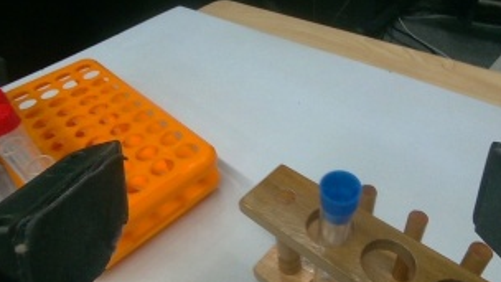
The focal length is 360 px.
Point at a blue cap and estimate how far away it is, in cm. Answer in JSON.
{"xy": [340, 183], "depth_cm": 14.2}
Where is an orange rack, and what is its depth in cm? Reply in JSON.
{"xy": [79, 108], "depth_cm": 33.3}
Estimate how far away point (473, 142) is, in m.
0.32
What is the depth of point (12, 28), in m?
0.95
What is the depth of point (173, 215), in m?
0.27
